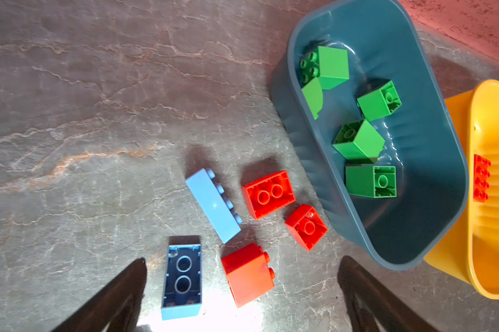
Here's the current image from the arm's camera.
With image x growing to the right, if the target is the red oblong plastic brick at (268, 194) and the gripper is at the green lego at (380, 102), is the error (target x minus gripper x) negative or positive?
negative
From the camera's perspective, is 'to the right of the green lego at (380, 102)' a wrong description of where the red oblong plastic brick at (268, 194) is?
yes
After turning this image 90 degrees to the right, is the orange-yellow plastic tub at (461, 260) in the bottom or top half?
bottom
Laying a cloth over one half of the frame, left or right, which half leaves the part of the orange-yellow plastic tub at (461, 260) uncovered?
left
